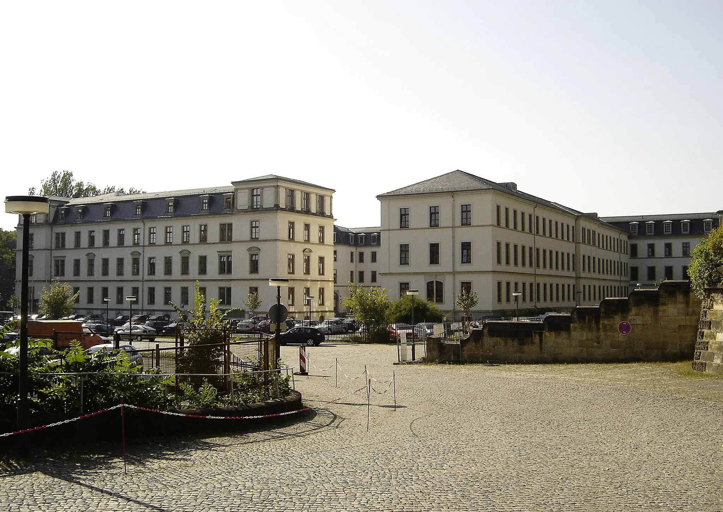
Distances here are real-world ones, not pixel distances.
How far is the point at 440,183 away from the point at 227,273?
23.4m

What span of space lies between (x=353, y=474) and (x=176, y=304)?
2751 inches

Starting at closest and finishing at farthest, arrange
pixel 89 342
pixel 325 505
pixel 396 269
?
1. pixel 325 505
2. pixel 89 342
3. pixel 396 269

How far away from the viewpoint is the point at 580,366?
26.8 metres

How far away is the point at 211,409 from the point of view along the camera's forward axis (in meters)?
13.6

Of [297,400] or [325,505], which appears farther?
[297,400]

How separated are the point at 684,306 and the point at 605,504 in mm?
19693

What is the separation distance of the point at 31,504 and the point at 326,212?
222ft

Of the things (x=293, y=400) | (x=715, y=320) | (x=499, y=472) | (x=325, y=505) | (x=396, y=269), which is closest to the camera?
(x=325, y=505)

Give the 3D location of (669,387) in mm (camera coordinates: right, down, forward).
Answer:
(8316, 3532, 20312)

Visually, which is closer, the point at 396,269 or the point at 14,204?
the point at 14,204

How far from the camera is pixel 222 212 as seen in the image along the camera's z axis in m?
73.9

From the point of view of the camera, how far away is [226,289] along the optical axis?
2906 inches

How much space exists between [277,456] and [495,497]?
12.6ft

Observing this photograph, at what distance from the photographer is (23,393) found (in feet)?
36.4

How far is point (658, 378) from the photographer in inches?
879

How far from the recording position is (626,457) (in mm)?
11469

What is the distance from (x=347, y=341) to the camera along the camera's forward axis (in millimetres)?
47000

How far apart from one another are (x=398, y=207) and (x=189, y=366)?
161ft

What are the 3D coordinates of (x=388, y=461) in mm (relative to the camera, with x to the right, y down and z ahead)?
(405, 3040, 11164)

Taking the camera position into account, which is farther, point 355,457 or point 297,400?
point 297,400

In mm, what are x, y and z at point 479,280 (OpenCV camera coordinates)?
(9543, 1997, 60875)

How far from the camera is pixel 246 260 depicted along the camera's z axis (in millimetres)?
72188
